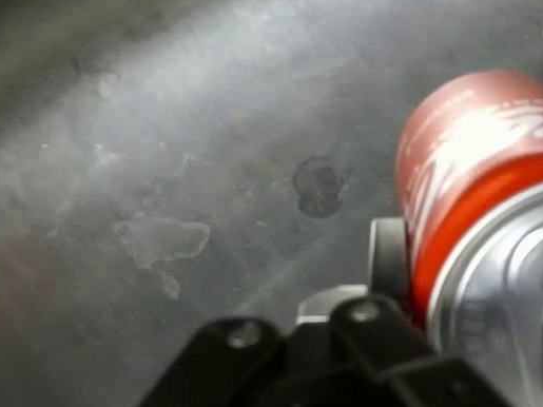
Question: Depth to the surface at <105, 249>, please. (in cm)
Answer: 30.2 centimetres.

Question: How far into the scene is the can at <509, 132>, counting from the camera in cm?
Answer: 14.7 centimetres.

Question: Find the distance between the surface at <120, 241> and the camera. (in cm)
Answer: 30.1 centimetres.

Question: Report the depth value at the surface at <149, 321>. (in cm)
Answer: 31.2 centimetres.

Question: distance from the surface at <360, 89> to the can at <509, 132> in cm?
Answer: 12.2 centimetres.

Question: Distance of the surface at <199, 186> from the lens in cm?
Answer: 28.9 centimetres.

